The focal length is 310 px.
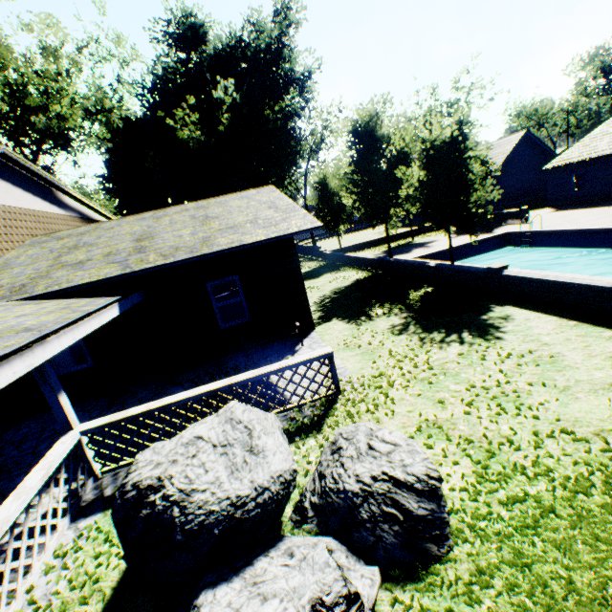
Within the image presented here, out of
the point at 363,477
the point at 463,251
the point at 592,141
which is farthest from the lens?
the point at 592,141

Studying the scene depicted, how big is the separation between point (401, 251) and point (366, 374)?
18.5 metres

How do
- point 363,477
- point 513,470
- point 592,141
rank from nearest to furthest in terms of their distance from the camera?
1. point 363,477
2. point 513,470
3. point 592,141

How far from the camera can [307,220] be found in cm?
919

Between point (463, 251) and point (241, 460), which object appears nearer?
point (241, 460)

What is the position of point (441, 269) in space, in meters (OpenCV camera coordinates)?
(5.49, -1.49, 12.41)

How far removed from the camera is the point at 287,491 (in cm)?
361

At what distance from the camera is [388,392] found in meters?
6.24

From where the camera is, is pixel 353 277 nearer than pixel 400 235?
Yes

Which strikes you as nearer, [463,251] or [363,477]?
[363,477]

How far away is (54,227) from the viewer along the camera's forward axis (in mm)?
14867

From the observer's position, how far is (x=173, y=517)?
3.14m

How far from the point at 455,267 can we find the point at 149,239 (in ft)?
35.9

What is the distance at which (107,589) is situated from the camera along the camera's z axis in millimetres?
3699

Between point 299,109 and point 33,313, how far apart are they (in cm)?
5176

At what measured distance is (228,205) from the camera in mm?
12719

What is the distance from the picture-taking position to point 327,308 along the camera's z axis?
13.2 meters

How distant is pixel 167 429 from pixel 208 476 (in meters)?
3.00

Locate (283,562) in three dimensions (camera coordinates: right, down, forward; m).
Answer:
(-0.23, 2.58, 3.08)

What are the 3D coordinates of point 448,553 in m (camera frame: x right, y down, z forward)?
(1.50, 2.61, 3.23)

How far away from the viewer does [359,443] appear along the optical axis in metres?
4.33

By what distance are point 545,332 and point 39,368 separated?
403 inches

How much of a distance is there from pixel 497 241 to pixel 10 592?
25.2 metres
